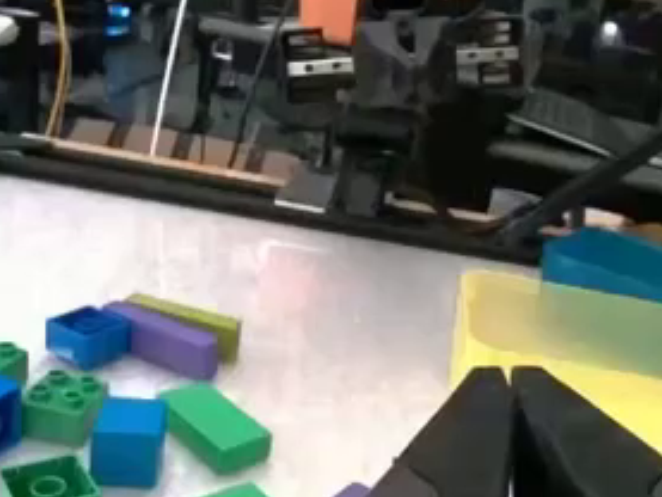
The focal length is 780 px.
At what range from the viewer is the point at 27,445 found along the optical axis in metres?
0.379

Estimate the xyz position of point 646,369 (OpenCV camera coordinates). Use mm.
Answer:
(224, 86, 527)

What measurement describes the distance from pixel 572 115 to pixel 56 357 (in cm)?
94.9

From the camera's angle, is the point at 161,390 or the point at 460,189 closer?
the point at 161,390

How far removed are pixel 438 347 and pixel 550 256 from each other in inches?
5.50

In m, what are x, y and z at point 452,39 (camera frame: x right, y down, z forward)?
(0.091, -0.154, 0.569)

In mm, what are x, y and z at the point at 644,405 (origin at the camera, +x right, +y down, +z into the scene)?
(173, 86, 407)

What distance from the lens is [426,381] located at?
48.8 centimetres

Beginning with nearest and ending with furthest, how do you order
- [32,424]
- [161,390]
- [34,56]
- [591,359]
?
[32,424], [161,390], [591,359], [34,56]

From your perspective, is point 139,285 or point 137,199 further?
point 137,199

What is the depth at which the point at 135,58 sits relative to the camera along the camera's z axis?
3008 millimetres

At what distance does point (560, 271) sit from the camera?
0.597m

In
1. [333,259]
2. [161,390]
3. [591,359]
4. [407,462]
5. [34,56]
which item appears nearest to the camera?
[407,462]

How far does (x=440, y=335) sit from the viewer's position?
0.555m

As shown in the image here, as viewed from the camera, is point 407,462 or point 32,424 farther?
point 32,424

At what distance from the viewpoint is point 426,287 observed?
64.4 cm

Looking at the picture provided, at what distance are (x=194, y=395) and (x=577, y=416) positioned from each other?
1.145ft

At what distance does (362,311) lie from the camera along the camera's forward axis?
1.898ft

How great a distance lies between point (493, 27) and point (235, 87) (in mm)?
723

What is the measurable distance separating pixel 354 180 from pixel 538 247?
0.671 ft

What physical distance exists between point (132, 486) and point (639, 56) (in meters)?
3.281

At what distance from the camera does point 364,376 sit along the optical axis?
1.593 feet

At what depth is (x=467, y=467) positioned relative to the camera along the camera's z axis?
0.072 m
